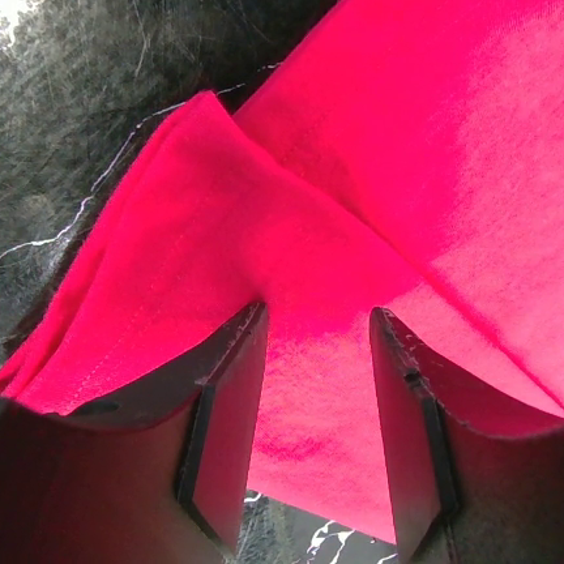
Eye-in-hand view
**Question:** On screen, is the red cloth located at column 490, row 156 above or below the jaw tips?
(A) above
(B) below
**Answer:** (A) above

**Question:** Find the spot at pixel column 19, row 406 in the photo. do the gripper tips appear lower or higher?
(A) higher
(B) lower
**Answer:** (A) higher

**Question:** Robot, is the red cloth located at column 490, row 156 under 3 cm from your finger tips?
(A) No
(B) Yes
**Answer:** (A) No

